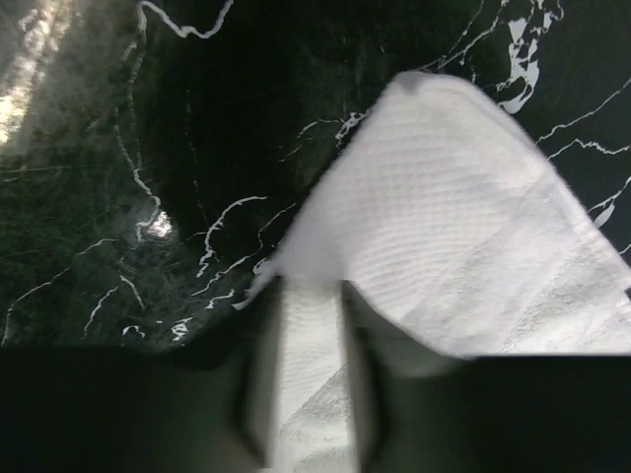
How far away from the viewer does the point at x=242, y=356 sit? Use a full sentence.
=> The image puts the point at x=242, y=356 at a depth of 7.5 cm.
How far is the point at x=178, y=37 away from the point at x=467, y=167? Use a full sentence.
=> A straight line from the point at x=178, y=37 to the point at x=467, y=167 would be 9.9 cm long.
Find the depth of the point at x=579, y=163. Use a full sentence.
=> The point at x=579, y=163 has a depth from the camera of 16.0 cm.
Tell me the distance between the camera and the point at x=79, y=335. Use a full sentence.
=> The point at x=79, y=335 lies at roughly 14.2 cm from the camera.
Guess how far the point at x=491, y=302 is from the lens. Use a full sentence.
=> Looking through the camera, the point at x=491, y=302 is about 18.2 cm away.
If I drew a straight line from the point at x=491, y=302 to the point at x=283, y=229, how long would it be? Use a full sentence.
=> The distance of the point at x=491, y=302 from the point at x=283, y=229 is about 11.0 cm.
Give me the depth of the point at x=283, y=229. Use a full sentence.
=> The point at x=283, y=229 appears at a camera distance of 13.9 cm.
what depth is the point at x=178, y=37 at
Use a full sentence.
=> The point at x=178, y=37 lies at roughly 9.6 cm from the camera.
